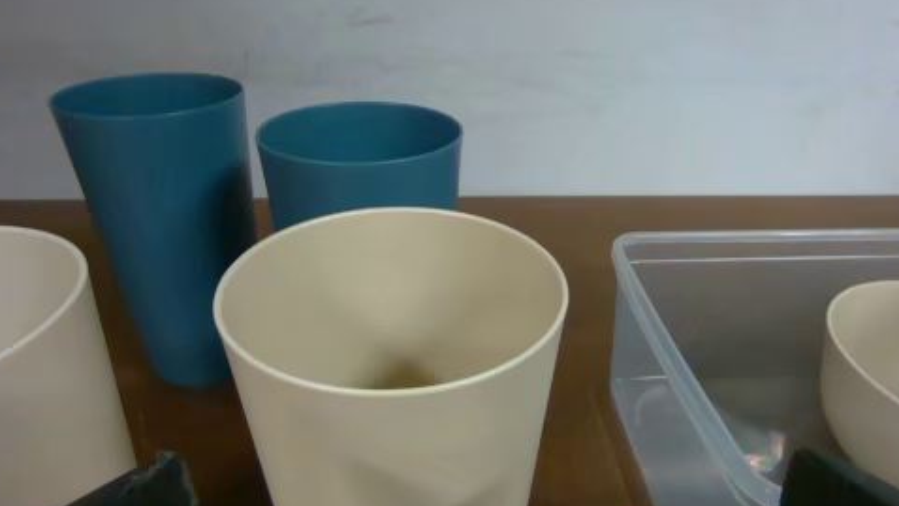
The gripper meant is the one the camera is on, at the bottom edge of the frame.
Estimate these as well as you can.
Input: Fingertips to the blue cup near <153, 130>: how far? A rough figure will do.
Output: Around 26 cm to the blue cup near <153, 130>.
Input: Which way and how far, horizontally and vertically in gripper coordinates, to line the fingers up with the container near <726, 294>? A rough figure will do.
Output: Shift 14 cm right and 10 cm down.
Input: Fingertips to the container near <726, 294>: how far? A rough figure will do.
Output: Around 30 cm to the container near <726, 294>.
